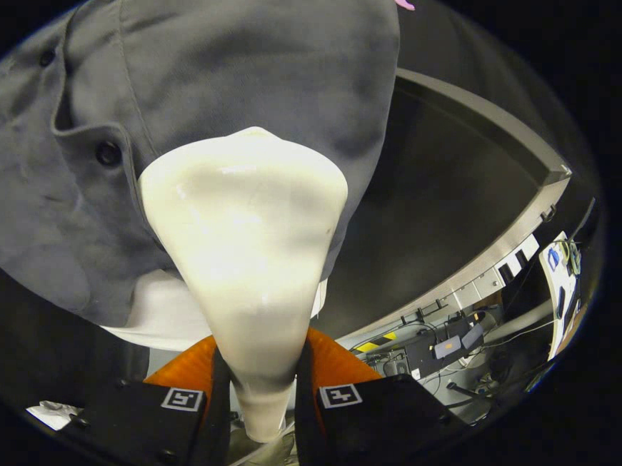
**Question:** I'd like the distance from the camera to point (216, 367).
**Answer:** 3.4 inches

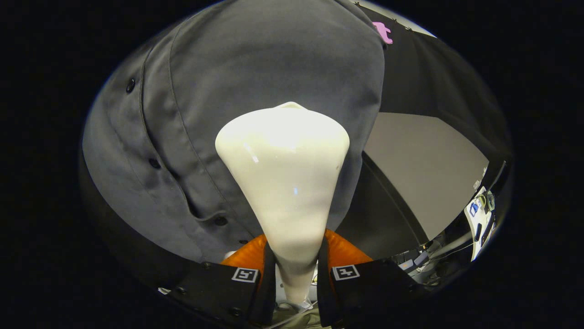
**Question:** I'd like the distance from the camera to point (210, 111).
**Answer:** 3.7 inches

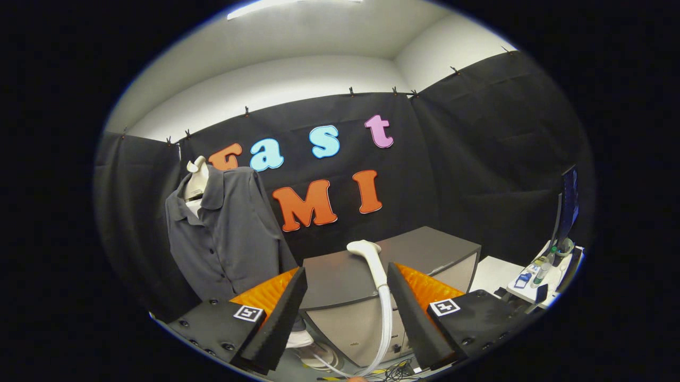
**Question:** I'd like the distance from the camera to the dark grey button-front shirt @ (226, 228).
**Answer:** 15.7 inches

